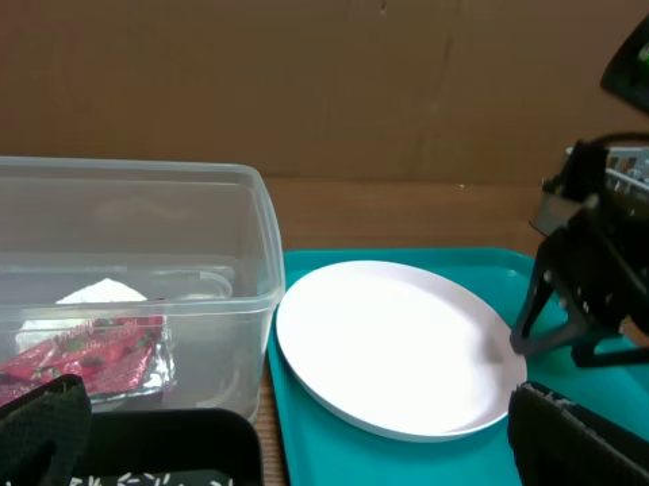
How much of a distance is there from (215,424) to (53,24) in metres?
0.485

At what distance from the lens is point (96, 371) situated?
226 millimetres

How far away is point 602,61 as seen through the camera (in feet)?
2.068

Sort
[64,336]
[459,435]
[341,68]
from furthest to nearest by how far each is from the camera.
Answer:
1. [341,68]
2. [459,435]
3. [64,336]

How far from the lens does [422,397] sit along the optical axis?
0.307 metres

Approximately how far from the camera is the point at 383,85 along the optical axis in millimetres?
585

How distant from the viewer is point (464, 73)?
23.60 inches

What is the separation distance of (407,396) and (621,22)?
60.7 centimetres

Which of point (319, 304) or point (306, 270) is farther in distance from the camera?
point (306, 270)

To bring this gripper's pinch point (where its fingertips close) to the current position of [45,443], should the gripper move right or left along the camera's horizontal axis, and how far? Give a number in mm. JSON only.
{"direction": "left", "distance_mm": 45}

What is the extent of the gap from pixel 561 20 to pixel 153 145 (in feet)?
1.836

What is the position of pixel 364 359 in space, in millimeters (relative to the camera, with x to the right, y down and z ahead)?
(29, 87, 330)

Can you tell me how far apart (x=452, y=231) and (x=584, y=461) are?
19.37 inches

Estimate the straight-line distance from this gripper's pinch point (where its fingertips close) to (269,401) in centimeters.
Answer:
21.0

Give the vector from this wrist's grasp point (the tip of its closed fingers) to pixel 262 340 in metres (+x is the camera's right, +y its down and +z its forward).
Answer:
(-0.027, 0.019, 0.141)

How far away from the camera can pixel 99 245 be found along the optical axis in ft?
1.213

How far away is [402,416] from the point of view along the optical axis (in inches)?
11.40

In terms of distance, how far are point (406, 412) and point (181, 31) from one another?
470mm

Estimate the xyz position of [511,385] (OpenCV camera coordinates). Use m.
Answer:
(0.132, 0.101, 0.317)

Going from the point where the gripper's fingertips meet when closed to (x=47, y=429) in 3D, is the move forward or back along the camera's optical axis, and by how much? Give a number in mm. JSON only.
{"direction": "back", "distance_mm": 18}

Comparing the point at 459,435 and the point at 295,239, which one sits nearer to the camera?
the point at 459,435

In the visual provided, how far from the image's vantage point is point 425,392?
12.25 inches

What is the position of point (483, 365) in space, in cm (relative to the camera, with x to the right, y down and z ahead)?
(12.0, 9.3, 33.8)

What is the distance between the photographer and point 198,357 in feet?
0.753

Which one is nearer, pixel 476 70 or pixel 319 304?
pixel 319 304

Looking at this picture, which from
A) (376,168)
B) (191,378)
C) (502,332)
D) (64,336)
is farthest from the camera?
(376,168)

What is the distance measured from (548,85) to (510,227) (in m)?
0.221
